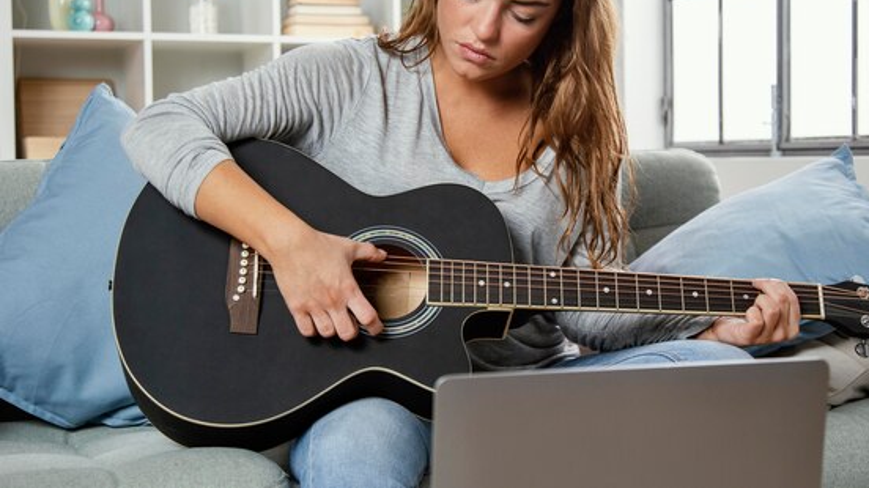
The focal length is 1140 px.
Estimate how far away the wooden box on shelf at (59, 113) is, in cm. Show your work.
Endpoints: (15, 88), (113, 88)
Actual size ≈ 33.0 cm
Size in pixels = 113 - 15 = 98 px
Depth = focal length · actual size / size in pixels = 1140 · 33.0 / 98 = 383.9 cm
